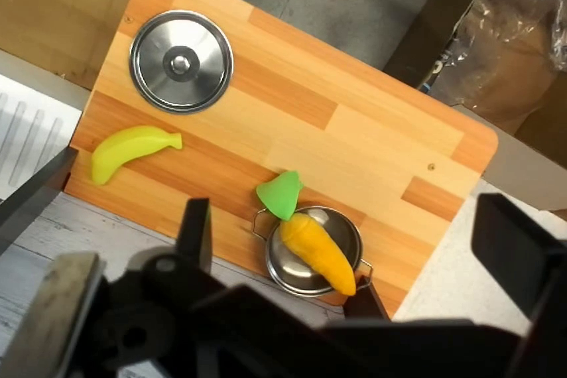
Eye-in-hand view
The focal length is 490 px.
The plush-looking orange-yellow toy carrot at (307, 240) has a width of 1.3 inches.
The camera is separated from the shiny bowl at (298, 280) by 20.4 inches.
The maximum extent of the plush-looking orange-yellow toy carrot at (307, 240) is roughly 3.6 inches.
